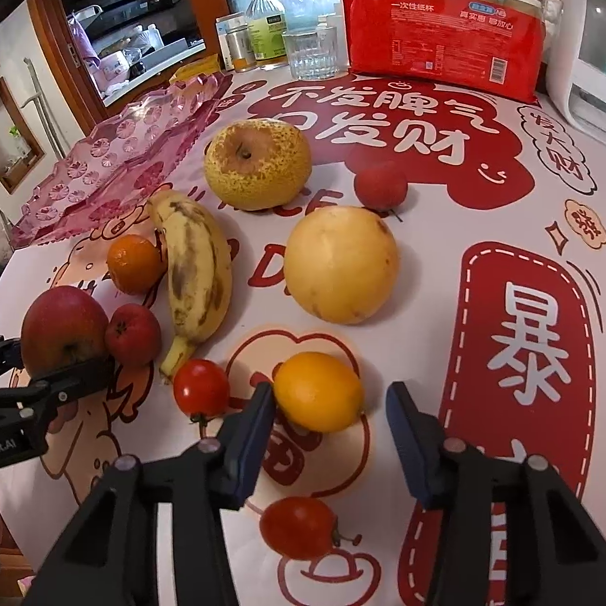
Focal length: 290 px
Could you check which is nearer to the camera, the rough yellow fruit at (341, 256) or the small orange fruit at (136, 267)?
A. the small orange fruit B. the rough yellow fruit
B.
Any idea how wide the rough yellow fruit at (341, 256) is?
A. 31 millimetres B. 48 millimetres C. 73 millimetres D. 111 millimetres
B.
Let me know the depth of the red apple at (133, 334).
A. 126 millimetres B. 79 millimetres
A.
